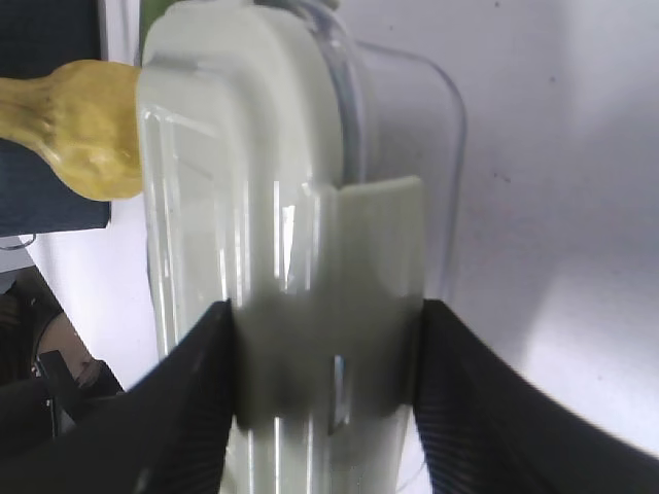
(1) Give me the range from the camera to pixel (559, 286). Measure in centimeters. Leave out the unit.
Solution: 12.6
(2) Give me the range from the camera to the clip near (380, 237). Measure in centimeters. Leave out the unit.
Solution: 9.5
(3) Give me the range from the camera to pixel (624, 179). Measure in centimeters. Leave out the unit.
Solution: 11.0
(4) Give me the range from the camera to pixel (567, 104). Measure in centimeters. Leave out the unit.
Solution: 11.6
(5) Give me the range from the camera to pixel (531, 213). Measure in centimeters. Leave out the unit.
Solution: 12.8
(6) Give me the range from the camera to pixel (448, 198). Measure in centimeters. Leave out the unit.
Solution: 14.8
